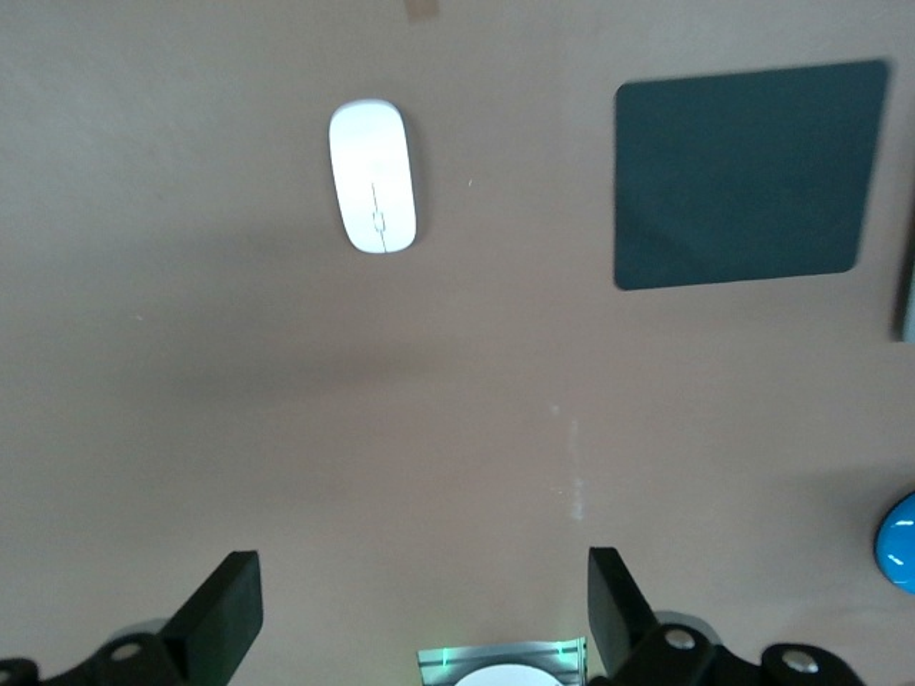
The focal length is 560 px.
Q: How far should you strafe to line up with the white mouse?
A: left by 6 centimetres
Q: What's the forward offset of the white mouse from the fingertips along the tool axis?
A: 27 centimetres
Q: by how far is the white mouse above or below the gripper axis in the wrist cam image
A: up by 18 centimetres
